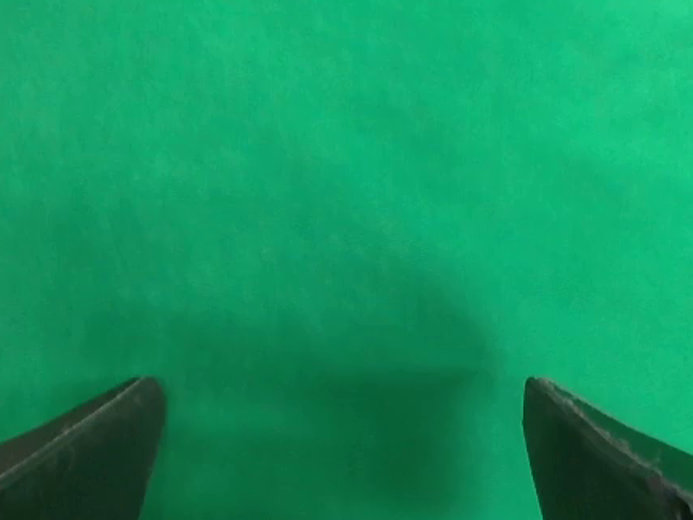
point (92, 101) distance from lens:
14.8 cm.
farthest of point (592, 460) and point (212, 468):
Point (212, 468).
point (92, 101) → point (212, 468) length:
9.1 cm.
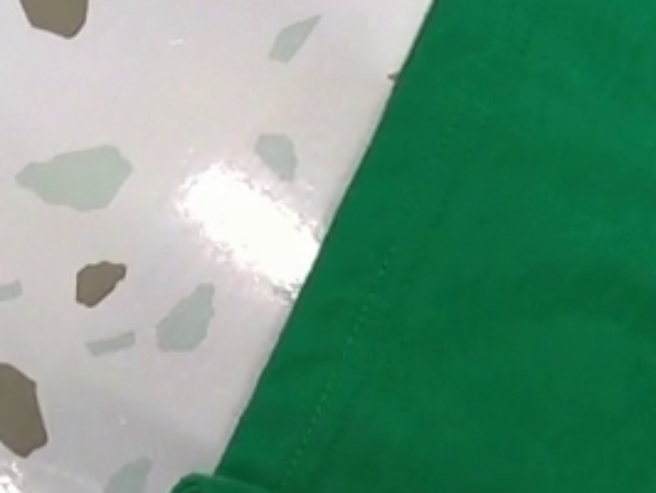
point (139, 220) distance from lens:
21.0 cm.
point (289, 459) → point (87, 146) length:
8.2 cm.
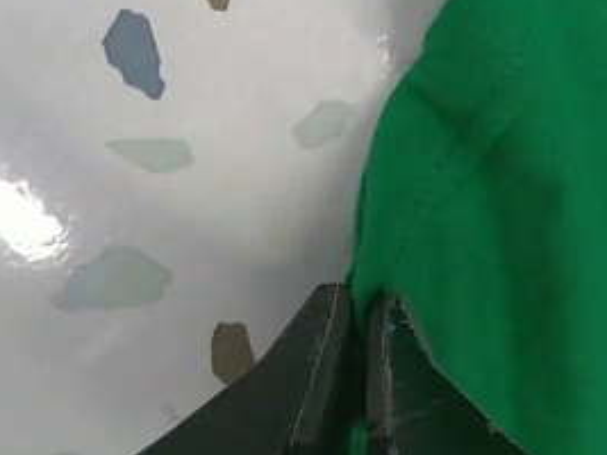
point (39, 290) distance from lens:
16.4 cm.
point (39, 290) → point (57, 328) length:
0.8 cm.
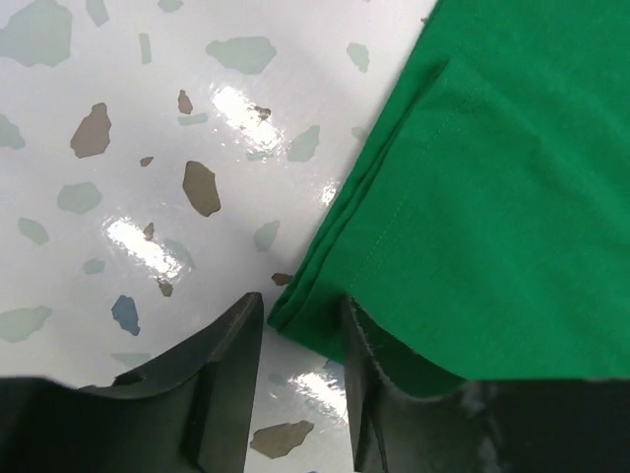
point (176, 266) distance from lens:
14.6 cm.
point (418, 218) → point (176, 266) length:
9.7 cm.
